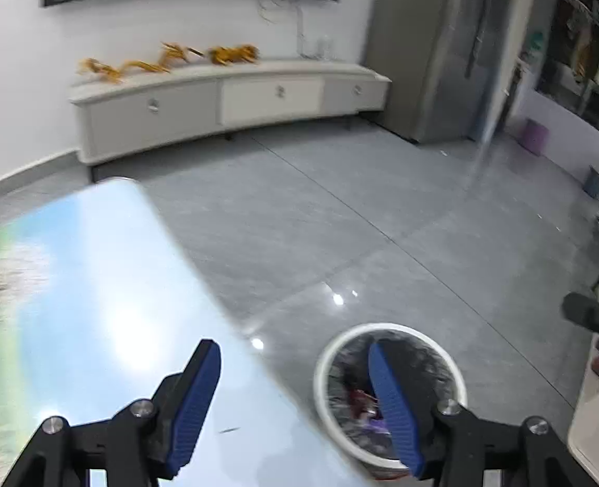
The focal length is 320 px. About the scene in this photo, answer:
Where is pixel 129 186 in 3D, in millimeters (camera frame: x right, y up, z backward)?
(-226, 79, -382)

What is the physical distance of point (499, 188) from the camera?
1774 millimetres

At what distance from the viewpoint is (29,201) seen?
1.031m

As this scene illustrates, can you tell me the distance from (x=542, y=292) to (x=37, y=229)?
5.155ft

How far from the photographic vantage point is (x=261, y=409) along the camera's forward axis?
20.4cm

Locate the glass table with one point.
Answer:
[91, 285]

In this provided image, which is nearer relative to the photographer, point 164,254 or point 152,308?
point 152,308

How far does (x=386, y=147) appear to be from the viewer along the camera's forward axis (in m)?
1.854

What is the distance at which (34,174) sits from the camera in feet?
3.710

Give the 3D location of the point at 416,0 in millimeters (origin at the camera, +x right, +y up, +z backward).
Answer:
(727, 1530, -1481)

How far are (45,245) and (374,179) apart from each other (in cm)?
141.0

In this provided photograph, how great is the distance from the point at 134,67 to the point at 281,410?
1.458m

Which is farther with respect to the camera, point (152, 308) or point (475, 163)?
point (475, 163)

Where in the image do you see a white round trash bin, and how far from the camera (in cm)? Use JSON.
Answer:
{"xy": [332, 380], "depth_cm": 43.8}

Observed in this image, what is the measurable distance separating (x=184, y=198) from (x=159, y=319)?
99.8 cm

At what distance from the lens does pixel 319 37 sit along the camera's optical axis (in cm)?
169.8

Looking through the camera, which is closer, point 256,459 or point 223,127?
point 256,459

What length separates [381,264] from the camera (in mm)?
1035

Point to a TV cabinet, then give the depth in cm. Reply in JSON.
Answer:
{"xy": [222, 102], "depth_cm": 132.1}

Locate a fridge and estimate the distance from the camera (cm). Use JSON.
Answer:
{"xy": [447, 29], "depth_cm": 144.3}

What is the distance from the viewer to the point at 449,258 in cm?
112.1
